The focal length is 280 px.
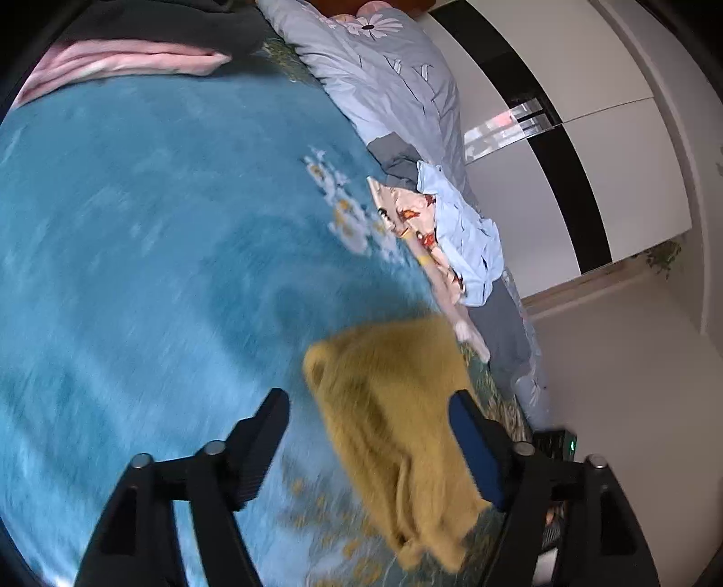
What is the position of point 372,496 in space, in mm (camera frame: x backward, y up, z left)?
(-204, -156, -6)

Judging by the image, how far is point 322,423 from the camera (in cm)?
21.2

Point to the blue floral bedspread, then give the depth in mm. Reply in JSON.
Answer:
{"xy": [157, 235], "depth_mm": 150}

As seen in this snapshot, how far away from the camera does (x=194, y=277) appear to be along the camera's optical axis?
0.549 ft

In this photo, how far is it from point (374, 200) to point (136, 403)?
44.1cm

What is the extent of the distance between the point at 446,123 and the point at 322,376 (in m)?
1.065

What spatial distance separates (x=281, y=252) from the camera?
245 millimetres

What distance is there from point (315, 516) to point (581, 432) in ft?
8.638

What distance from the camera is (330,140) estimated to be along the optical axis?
0.409 m

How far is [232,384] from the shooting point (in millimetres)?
166

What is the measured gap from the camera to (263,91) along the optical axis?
30.1 cm

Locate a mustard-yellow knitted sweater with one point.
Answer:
[394,433]

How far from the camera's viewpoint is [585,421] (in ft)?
5.811

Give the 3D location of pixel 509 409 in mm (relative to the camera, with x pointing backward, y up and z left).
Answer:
(-699, -272, -419)

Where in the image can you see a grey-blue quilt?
[384, 76]

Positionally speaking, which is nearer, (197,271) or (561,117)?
(197,271)

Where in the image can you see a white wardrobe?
(587,157)

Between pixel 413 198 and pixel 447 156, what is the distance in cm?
56.7

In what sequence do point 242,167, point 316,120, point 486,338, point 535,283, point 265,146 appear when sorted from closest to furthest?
point 242,167
point 265,146
point 316,120
point 486,338
point 535,283

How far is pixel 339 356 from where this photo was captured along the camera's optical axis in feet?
0.744

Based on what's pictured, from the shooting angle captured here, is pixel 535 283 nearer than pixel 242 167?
No
